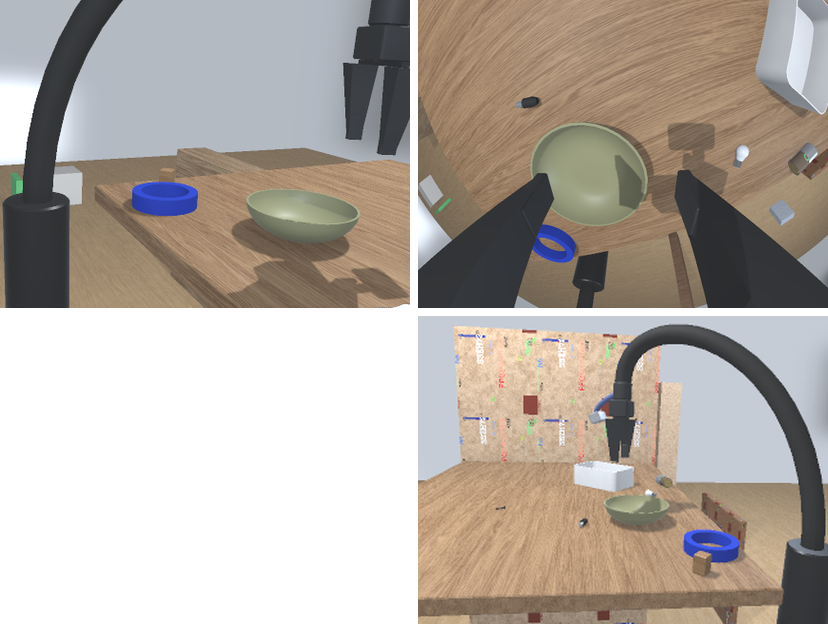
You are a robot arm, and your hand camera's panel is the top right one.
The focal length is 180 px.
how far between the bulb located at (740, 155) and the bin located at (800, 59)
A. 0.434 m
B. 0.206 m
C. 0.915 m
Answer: B. 0.206 m
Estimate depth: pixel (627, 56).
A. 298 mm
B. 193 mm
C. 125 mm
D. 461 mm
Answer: B. 193 mm
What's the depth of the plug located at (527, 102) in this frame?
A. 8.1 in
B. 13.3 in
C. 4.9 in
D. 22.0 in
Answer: A. 8.1 in
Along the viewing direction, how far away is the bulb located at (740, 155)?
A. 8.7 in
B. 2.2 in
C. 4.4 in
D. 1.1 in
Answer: A. 8.7 in
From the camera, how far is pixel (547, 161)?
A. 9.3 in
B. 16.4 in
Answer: A. 9.3 in
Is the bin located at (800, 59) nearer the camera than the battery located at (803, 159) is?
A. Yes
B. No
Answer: A. Yes
